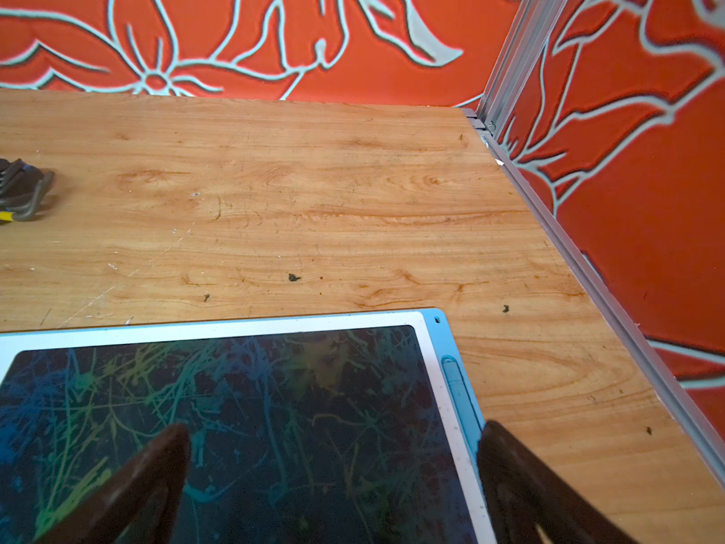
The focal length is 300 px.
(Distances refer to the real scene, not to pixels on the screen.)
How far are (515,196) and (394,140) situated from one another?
14.0 centimetres

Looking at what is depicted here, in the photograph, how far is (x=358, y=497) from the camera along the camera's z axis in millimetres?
145

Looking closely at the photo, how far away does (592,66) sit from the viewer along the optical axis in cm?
33.0

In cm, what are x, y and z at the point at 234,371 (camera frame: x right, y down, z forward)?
(-7.3, 5.2, 16.8)

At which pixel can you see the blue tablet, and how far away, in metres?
(200, 391), 0.159 metres

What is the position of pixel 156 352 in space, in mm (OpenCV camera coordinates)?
(-120, 43, 166)

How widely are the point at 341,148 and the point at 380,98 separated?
133 mm

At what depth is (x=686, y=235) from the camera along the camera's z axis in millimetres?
266

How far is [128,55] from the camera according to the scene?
325mm

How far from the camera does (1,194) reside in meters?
0.20

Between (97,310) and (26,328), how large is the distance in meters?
0.04

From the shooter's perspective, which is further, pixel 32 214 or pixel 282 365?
pixel 32 214

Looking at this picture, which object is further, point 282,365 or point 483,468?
point 282,365

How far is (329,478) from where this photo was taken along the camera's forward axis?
0.481 ft

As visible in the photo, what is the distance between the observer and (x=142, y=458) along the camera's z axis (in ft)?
0.24

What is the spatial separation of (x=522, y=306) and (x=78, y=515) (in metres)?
0.25

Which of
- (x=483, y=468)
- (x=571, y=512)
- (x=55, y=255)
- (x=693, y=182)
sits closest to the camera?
(x=571, y=512)

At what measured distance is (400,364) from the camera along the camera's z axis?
18.7 centimetres
